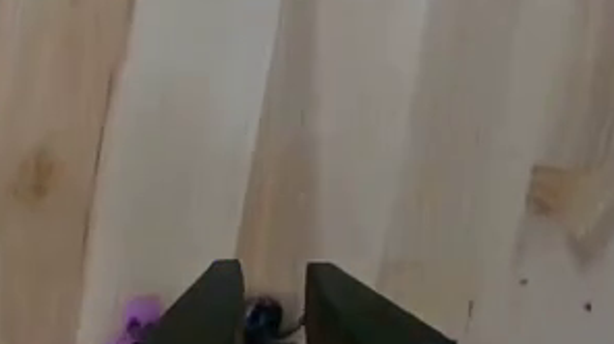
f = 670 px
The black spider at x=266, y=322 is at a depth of 210 millimeters.
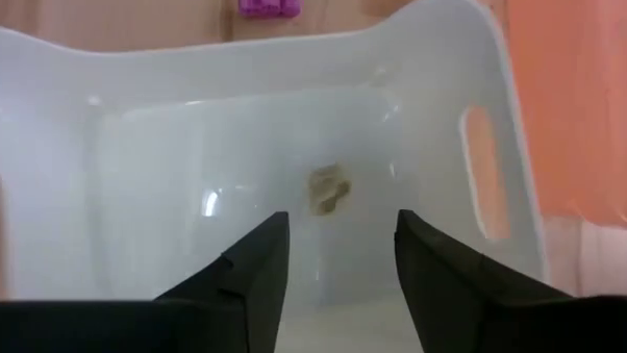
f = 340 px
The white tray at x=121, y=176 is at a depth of 178 millimeters.
